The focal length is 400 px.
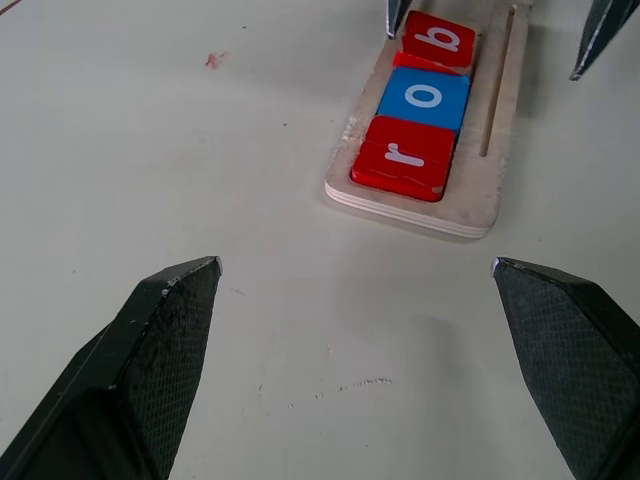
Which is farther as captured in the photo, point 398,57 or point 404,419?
point 398,57

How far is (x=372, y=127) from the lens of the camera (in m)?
0.142

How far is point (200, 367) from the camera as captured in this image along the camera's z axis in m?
0.087

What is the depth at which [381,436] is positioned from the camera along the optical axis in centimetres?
10.2

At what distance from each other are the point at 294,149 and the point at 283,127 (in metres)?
0.013

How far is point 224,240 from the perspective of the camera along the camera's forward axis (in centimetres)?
13.2

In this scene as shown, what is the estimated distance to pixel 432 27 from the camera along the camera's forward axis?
0.551ft

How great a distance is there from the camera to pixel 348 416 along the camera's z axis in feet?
0.343

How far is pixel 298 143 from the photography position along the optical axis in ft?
0.496

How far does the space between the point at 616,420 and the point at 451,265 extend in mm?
68

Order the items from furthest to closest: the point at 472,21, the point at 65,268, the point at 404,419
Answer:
1. the point at 472,21
2. the point at 65,268
3. the point at 404,419

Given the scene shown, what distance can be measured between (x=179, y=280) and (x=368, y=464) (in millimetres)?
67

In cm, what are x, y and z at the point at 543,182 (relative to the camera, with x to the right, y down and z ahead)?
(8.0, -2.1, 14.1)

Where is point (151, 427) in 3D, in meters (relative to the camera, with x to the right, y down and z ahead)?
(-0.027, 0.030, 0.063)

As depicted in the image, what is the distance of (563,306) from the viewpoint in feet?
0.237

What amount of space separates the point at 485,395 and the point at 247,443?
2.53 inches

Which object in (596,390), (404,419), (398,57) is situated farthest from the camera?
(398,57)

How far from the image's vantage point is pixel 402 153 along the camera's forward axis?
136mm

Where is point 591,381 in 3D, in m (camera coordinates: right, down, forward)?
(0.046, 0.024, 0.066)

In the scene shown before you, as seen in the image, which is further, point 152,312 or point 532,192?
point 532,192

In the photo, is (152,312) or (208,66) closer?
(152,312)

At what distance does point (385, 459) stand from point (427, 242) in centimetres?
6.5

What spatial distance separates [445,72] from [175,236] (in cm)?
12.3
